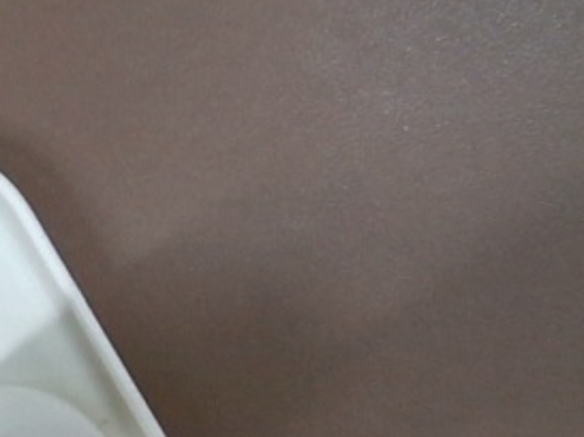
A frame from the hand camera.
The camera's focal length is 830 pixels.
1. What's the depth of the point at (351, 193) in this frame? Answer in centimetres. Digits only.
20.3
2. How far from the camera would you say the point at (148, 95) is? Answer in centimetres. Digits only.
20.0
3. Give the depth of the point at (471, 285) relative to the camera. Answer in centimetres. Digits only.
20.5
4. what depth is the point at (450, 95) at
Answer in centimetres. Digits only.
20.5
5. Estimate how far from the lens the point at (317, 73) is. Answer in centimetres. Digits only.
20.3
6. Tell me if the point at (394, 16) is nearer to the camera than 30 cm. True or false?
True.
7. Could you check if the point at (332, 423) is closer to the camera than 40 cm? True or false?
True.
